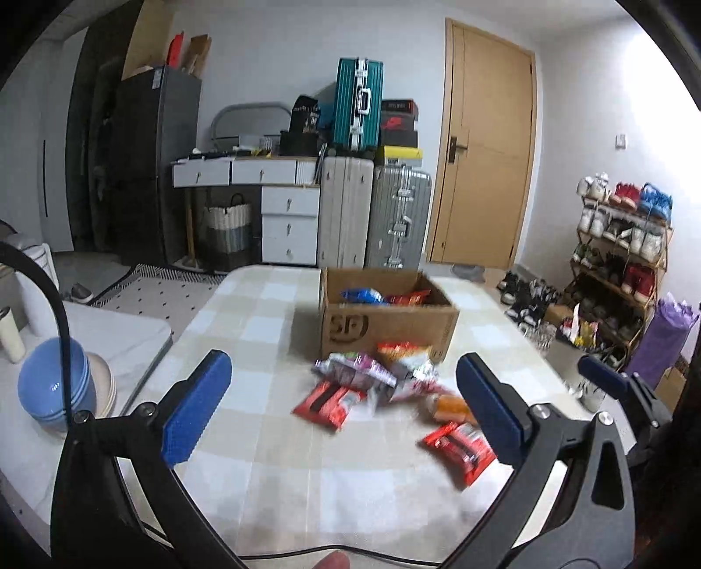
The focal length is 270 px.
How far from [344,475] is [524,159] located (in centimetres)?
353.9

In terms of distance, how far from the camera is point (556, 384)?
1.193 feet

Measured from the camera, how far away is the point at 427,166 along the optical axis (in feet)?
8.075

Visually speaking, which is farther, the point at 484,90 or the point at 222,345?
the point at 484,90

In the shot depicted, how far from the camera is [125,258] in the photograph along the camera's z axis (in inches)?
74.80

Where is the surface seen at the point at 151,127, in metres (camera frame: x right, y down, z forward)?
(-1.479, -1.133, 1.422)

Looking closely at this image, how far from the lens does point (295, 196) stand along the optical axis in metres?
1.880

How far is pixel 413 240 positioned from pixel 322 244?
0.719 meters

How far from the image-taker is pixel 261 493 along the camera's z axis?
21.0 cm

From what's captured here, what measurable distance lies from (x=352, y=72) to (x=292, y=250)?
1.470m

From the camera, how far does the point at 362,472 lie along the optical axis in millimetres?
249

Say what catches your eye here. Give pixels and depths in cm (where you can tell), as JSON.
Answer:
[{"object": "orange-topped bag", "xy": [405, 355], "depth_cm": 38.4}, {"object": "checked cloth", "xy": [272, 473], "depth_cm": 23.7}, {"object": "purple packet", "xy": [355, 372], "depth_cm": 35.5}, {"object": "shoe rack", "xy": [622, 250]}, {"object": "open cardboard box", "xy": [386, 326], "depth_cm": 40.4}]

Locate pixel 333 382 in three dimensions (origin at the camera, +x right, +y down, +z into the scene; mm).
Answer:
(-17, 157, 370)

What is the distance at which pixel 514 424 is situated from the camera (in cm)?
6.1

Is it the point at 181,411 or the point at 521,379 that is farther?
the point at 521,379

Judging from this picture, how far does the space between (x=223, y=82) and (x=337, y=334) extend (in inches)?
101.43

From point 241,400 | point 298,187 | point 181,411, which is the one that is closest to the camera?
point 181,411

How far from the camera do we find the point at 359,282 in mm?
561
